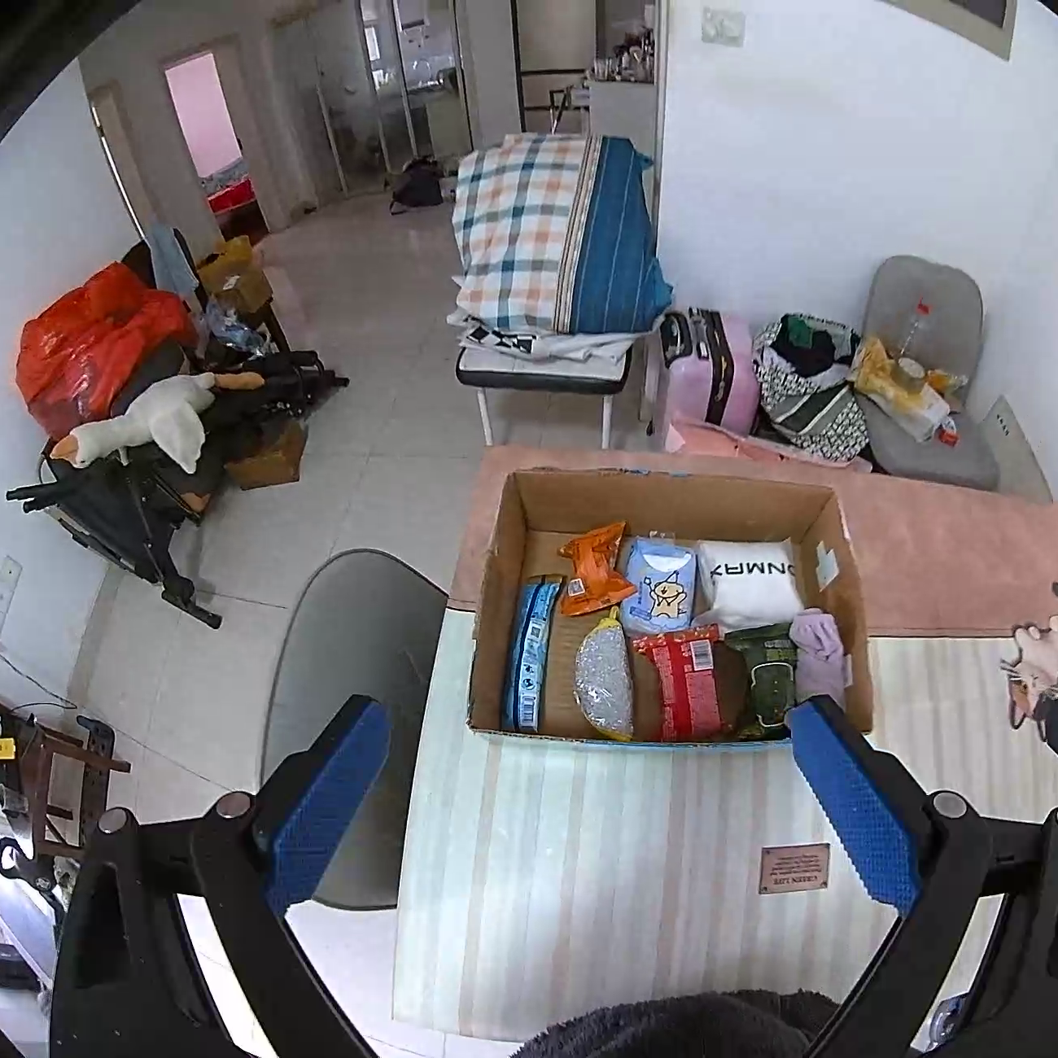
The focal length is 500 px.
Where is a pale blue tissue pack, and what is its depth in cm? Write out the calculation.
Pixel: (661, 585)
Edges: (658, 633), (662, 541)
Size in pixels = √((662 - 658)² + (633 - 541)²) = 92 px
True size ≈ 9.6 cm
Distance = focal length × true size / size in pixels = 500 × 9.6 / 92 = 52.2 cm
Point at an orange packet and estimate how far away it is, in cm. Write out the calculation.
Pixel: (594, 569)
Edges: (588, 532), (599, 610)
Size in pixels = √((599 - 588)² + (610 - 532)²) = 79 px
True size ≈ 7.8 cm
Distance = focal length × true size / size in pixels = 500 × 7.8 / 79 = 49.4 cm
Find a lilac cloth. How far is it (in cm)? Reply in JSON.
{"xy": [819, 643], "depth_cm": 40.4}
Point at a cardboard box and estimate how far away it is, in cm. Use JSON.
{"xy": [670, 509], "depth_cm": 51.3}
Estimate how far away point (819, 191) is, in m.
0.842
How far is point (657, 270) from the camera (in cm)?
107.1
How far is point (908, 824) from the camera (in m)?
0.062
